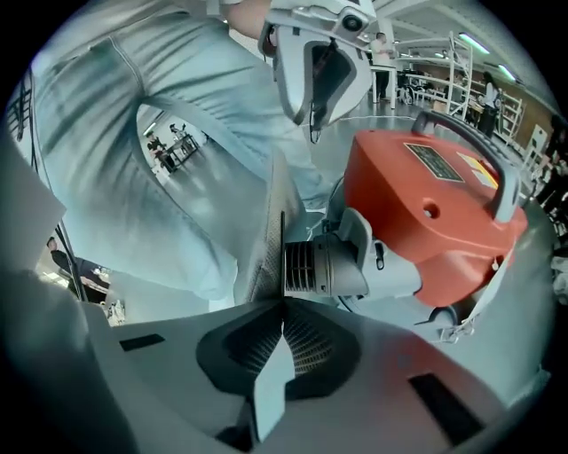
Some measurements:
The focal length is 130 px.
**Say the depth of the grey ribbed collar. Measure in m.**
Depth: 0.112 m.

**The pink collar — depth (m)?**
I don't see any pink collar in this image.

